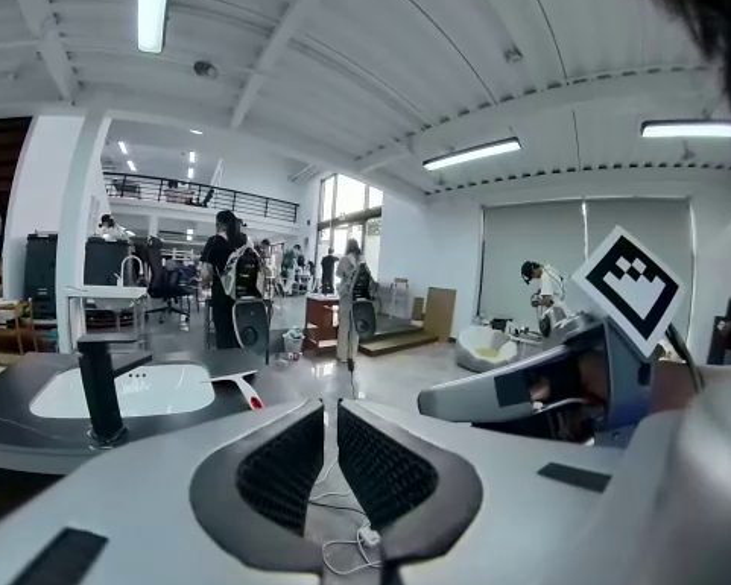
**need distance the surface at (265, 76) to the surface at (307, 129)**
1.12 m

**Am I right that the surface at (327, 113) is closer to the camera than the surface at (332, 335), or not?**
yes

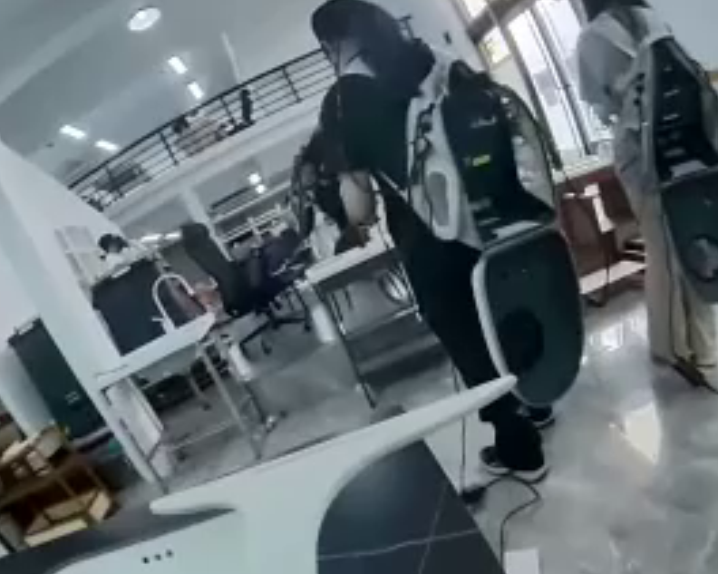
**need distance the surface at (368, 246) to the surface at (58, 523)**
2.56 m

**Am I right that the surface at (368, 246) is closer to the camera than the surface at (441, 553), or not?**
no

